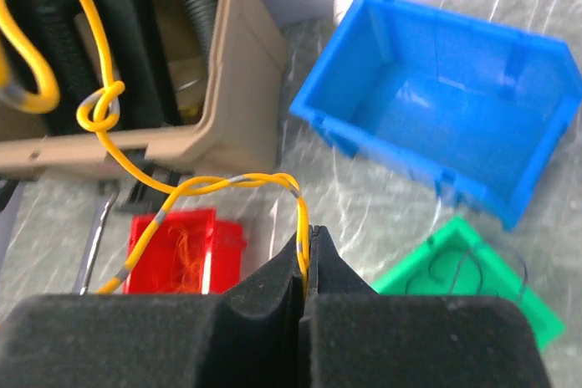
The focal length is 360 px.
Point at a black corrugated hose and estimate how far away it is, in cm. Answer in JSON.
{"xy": [205, 17], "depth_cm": 37.8}
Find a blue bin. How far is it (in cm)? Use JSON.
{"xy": [441, 93], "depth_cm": 43.8}
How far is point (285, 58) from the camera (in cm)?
51.2
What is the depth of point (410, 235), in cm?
41.0
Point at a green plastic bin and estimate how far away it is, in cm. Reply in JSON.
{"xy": [451, 253], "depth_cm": 38.6}
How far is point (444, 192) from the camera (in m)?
0.368
